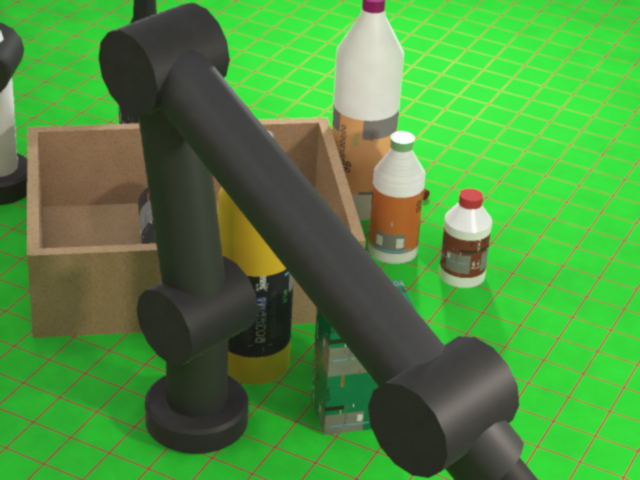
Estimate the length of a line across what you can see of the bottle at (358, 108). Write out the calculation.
True span ≈ 8.7 cm
Edge pixels: (333, 107), (398, 111)
Span in pixels = √((398 − 333)² + (111 − 107)²) = 65 px
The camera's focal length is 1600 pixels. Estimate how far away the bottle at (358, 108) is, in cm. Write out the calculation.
Depth = focal length × true span / span in pixels = 1600 × 8.7 / 65 = 214.2 cm
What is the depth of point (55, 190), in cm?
215.3
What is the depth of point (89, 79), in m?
2.475
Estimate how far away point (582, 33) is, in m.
2.692
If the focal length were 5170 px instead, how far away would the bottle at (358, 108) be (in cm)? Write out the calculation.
Depth = focal length × true span / span in pixels = 5170 × 8.7 / 65 = 692.0 cm
